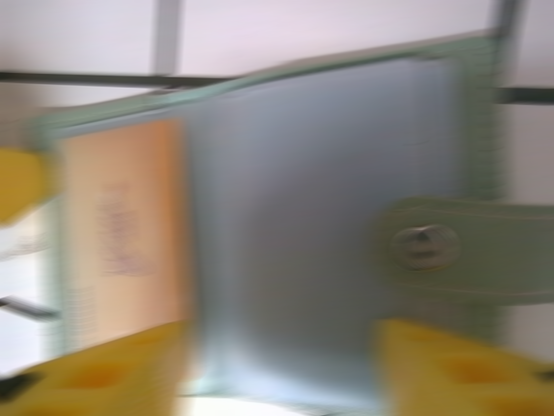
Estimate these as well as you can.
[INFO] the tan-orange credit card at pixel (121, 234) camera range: 11.8 cm
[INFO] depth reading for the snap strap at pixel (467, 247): 7.1 cm
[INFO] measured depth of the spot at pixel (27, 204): 12.5 cm
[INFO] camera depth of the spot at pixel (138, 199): 11.4 cm
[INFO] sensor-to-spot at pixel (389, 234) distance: 7.3 cm
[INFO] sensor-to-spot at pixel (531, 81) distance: 8.3 cm
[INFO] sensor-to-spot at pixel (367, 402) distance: 9.3 cm
